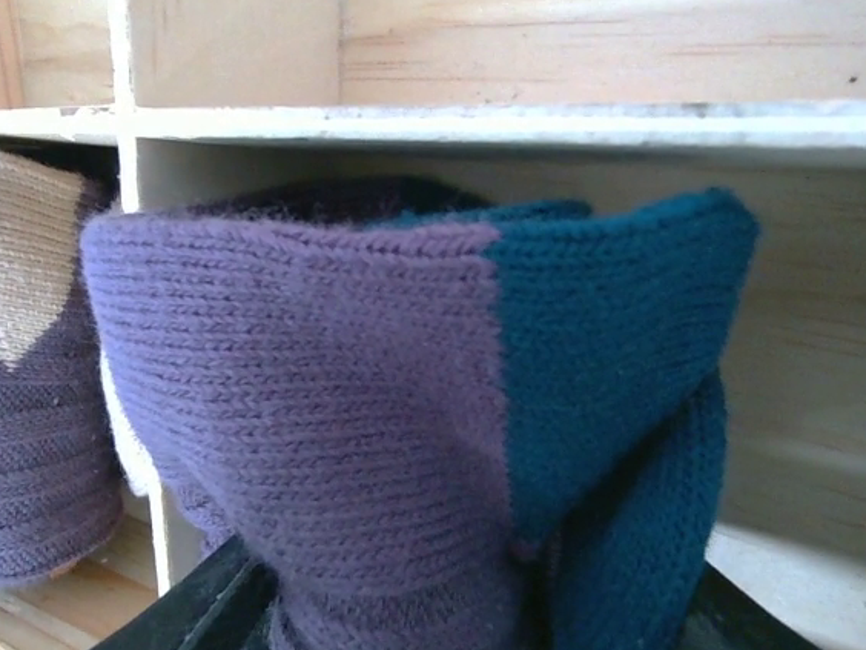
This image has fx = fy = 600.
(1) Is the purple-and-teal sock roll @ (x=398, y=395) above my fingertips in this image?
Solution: yes
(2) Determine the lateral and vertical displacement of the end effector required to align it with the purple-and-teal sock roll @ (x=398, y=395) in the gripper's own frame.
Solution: left 1 cm; up 4 cm
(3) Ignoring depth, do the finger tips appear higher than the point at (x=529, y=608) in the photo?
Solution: yes
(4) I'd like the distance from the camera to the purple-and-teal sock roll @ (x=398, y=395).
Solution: 6 cm
